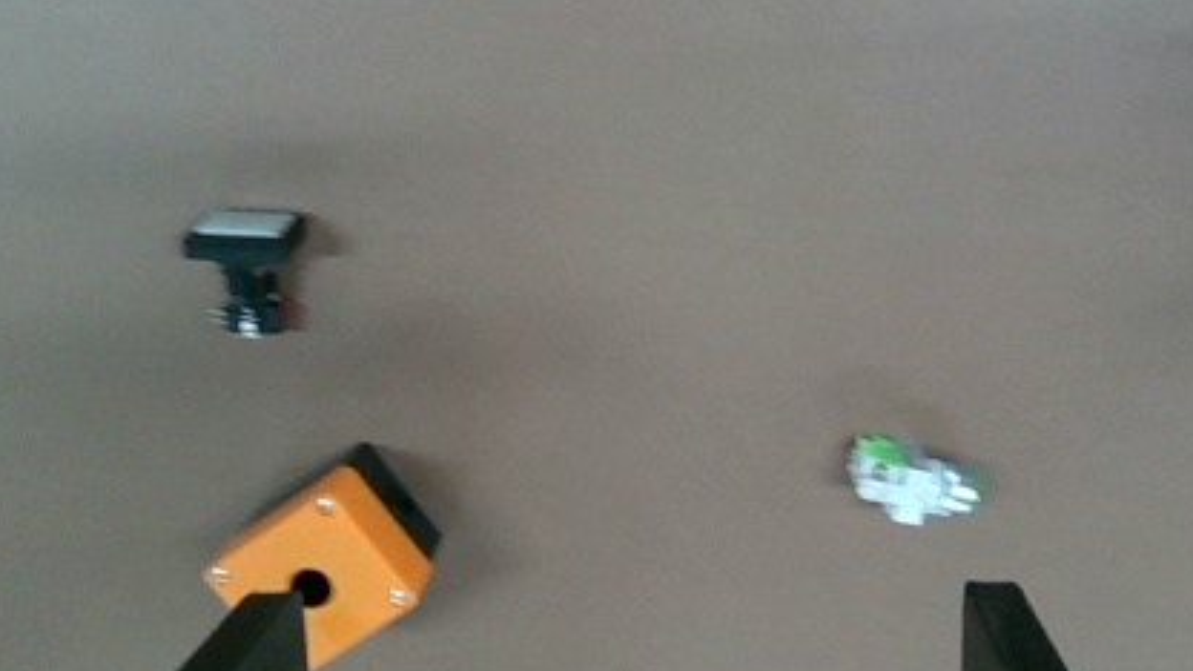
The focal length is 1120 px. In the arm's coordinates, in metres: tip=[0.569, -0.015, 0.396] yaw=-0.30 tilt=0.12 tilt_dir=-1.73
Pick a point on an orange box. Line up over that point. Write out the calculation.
Orange box: at (348, 540)
Going straight down, the gripper lands at: (677, 149)
Offset right in the image: about -0.159 m
Offset up in the image: about -0.174 m
Image right, in the arm's axes = (cos(yaw), sin(yaw)) = (cos(-0.30), sin(-0.30)) = (0.955, -0.296)
Image up, in the arm's axes = (-sin(yaw), cos(yaw)) = (0.296, 0.955)
Move = offset right * image right + offset up * image up = -0.159 * (0.955, -0.296) + (-0.174) * (0.296, 0.955) = (-0.203, -0.119) m
New position = tip + move = (0.569, -0.015) + (-0.203, -0.119) = (0.366, -0.134) m
Length of the move = sqrt((-0.203)^2 + (-0.119)^2) = 0.235 m
Already lined up (within 0.02 m)? 0.235 >= 0.02, so no
